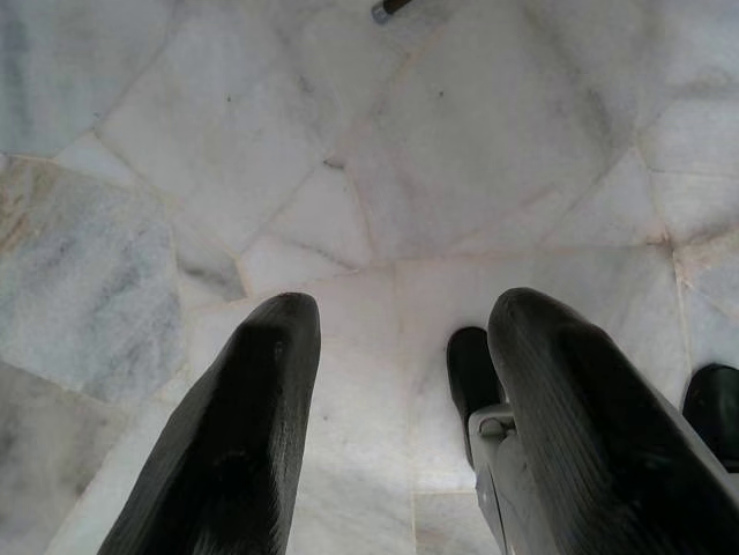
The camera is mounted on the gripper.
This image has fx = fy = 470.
the spot at pixel (427, 428) distance to camera	654 millimeters
estimated depth of the spot at pixel (448, 528)	645 millimeters
real distance the spot at pixel (36, 184) to the spot at pixel (427, 428)	726 millimeters
camera range to the spot at pixel (420, 384)	658 millimeters
